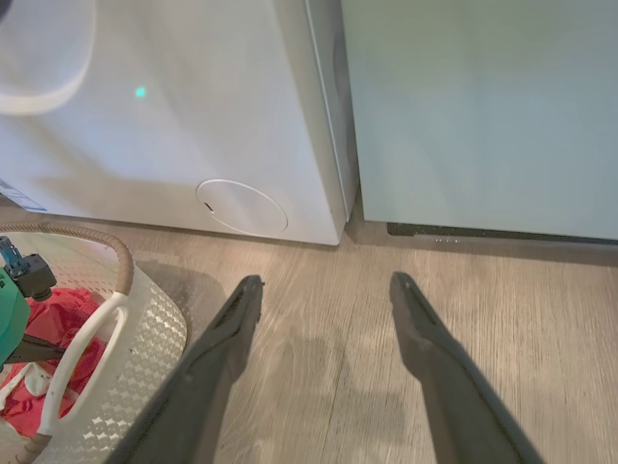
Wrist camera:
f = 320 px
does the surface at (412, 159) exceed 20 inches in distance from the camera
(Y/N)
N.
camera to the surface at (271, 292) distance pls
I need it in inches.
Approx. 16.5 inches.
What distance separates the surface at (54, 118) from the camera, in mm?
Approx. 323 millimetres.
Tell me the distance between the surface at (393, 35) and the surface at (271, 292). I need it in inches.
Approx. 12.8 inches.
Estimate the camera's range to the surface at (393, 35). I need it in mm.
Approx. 177 millimetres.
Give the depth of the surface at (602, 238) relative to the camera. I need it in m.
Approx. 0.278 metres.
